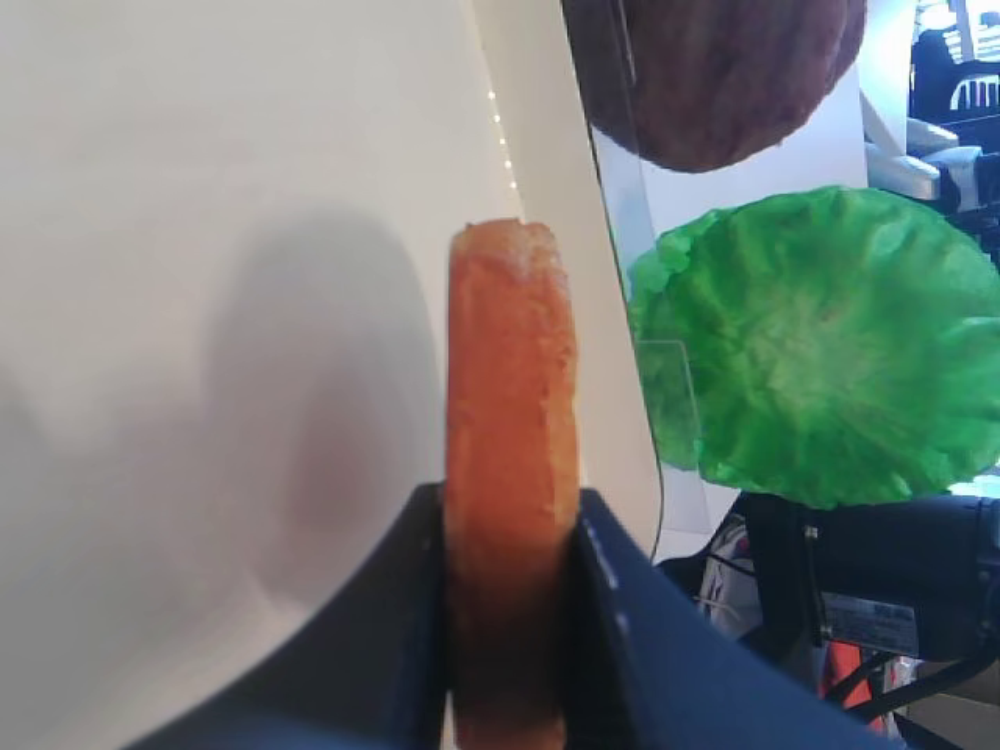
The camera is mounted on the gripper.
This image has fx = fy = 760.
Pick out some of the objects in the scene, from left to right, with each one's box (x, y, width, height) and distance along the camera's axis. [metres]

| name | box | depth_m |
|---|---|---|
| brown meat patty | [562, 0, 304, 172] | 0.224 |
| green lettuce leaf | [630, 188, 370, 320] | 0.263 |

